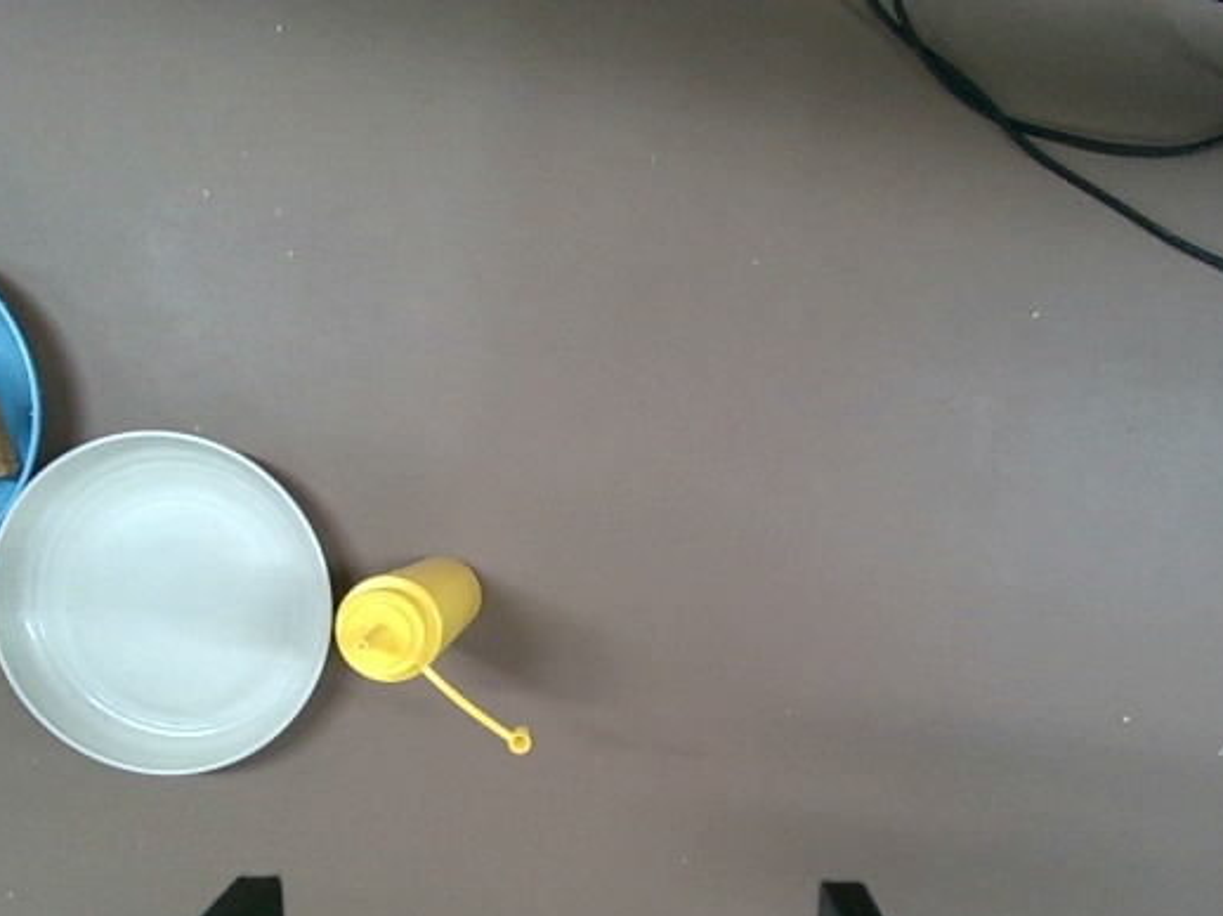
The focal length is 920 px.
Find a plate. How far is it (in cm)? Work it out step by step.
Position in the image: (154, 579)
Edges: (158, 433), (158, 773)
Apparent size = 773 - 433 = 340 px
Real size: about 19.7 cm
Distance = focal length * real size / apparent size = 920 * 19.7 / 340 = 53.3 cm
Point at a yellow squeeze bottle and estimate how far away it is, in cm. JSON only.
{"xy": [395, 619], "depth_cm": 39.6}
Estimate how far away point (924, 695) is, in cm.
54.4
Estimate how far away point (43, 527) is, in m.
0.52
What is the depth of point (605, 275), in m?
0.52
